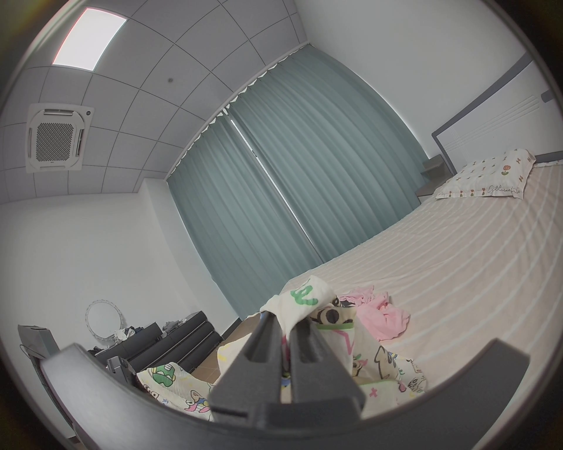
Which is at a greater distance from the camera, the spot at pixel (298, 111) or the spot at pixel (228, 140)? Answer: The spot at pixel (228, 140).
From the camera's point of view, is the spot at pixel (184, 103) more than 10 feet away? Reply YES or NO. Answer: NO.
How far off is the spot at pixel (187, 284) from whoever took this picture? Answer: About 6.1 feet.
